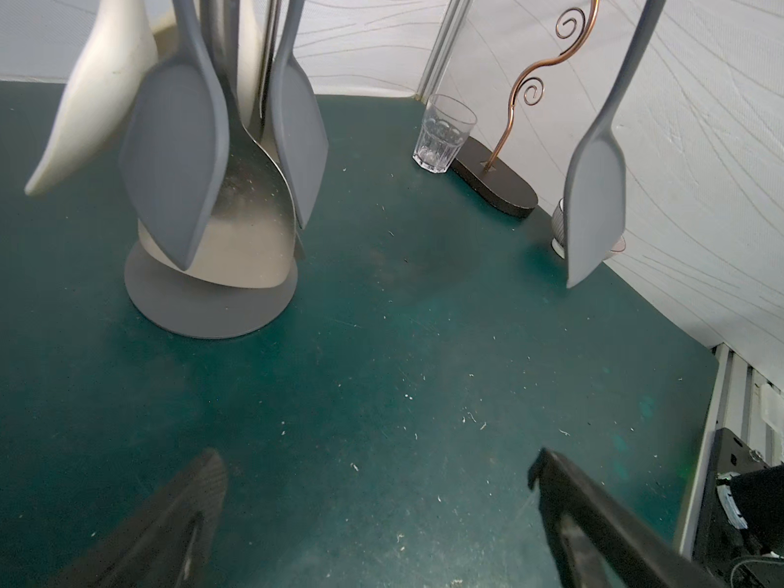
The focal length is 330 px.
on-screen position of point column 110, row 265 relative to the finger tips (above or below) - above
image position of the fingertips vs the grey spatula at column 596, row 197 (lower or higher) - lower
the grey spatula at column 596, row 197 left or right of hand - right
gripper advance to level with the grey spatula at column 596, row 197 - 16.2 centimetres
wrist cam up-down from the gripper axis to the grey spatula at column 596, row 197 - up by 3.6 centimetres
